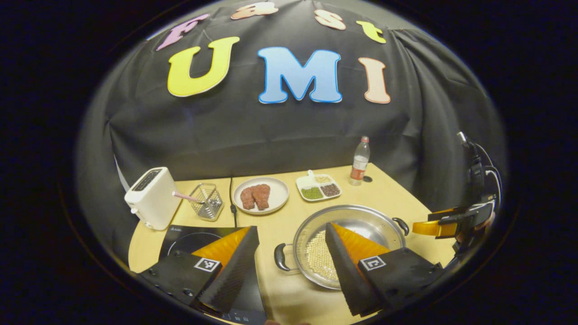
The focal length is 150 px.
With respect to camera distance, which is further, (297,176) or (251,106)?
(297,176)

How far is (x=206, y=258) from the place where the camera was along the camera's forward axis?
6.6 cm

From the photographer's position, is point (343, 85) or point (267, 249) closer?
point (267, 249)

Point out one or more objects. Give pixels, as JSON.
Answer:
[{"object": "toaster", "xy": [151, 196]}, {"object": "wire basket", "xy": [207, 200]}]

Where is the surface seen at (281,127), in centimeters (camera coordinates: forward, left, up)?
(60.9, 3.4, 18.2)

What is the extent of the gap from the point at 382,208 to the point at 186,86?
39.30 inches

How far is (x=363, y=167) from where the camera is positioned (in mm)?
539

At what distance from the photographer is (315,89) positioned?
548 millimetres

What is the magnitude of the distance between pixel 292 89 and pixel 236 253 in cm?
62.7

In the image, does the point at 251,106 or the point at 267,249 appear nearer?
the point at 267,249

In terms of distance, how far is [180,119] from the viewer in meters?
0.49

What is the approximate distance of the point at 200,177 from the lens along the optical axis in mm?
665

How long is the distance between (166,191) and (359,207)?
651mm

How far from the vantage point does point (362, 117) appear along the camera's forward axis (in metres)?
0.64

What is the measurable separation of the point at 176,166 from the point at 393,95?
1.32m

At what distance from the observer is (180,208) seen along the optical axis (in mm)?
463

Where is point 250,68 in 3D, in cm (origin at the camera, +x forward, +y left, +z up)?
(47.3, 16.7, 46.0)

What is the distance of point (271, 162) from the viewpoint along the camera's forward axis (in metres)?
0.69
